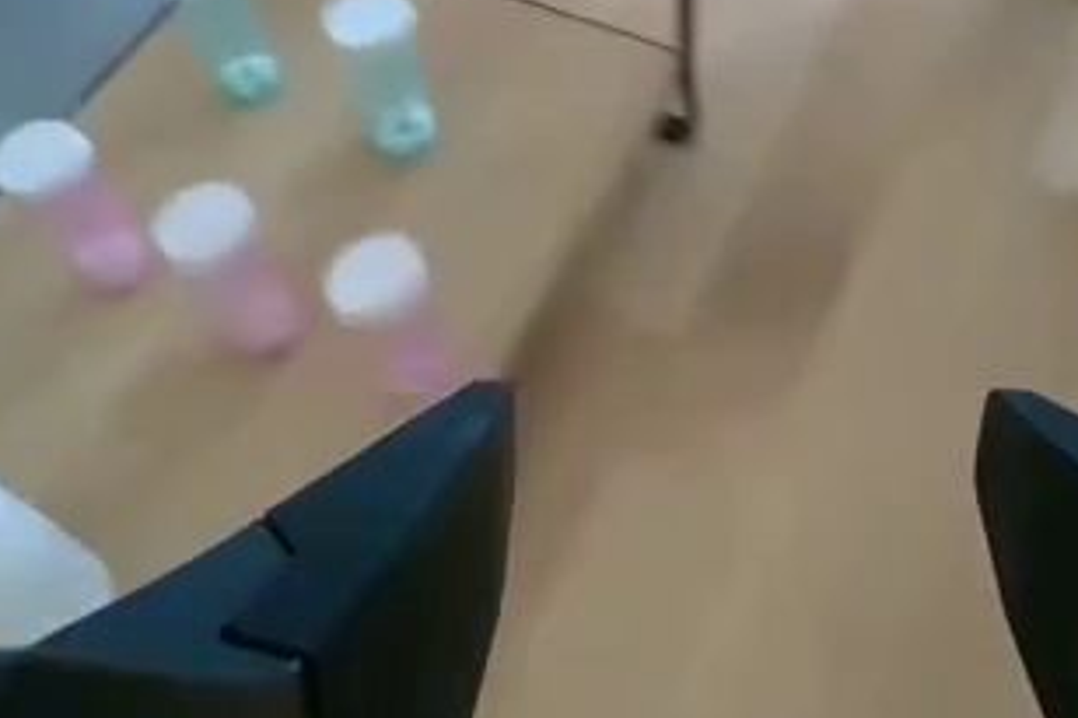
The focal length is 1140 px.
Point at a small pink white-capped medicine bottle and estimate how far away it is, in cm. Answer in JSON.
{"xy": [208, 218], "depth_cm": 31.5}
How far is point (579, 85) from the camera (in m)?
0.42
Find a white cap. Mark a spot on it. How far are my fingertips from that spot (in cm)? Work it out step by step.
Where the fingertips would meet: at (755, 446), depth ≈ 11.0 cm
White cap: at (379, 274), depth ≈ 30.1 cm
Ahead = object depth - fingertip depth = 30.1 - 11.0 = 19.1 cm
Right of the fingertips ≈ -8.2 cm
Down from the fingertips ≈ -1.2 cm
Distance = √(ahead² + right² + down²) = √(19.1² + (-8.2)² + (-1.2)²) = 20.8 cm
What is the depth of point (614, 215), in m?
0.44
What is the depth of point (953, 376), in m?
0.40
